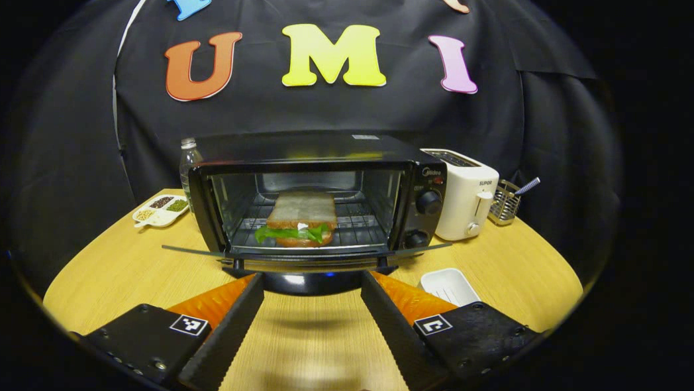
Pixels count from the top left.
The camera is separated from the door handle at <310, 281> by 14.5 cm.
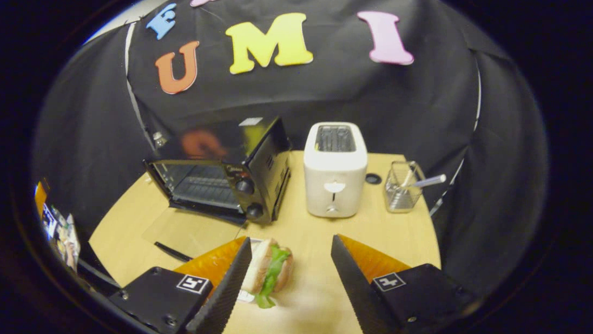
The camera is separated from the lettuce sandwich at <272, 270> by 17.9 cm.
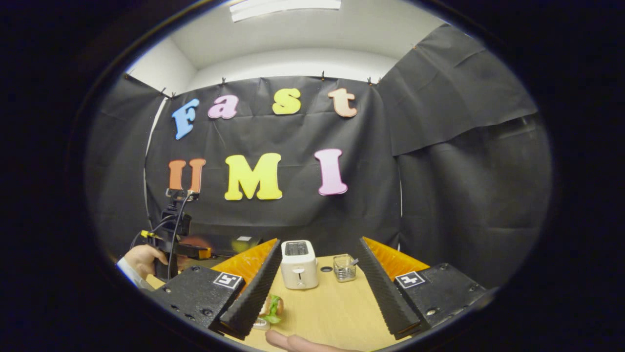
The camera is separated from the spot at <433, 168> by 61.8 cm.
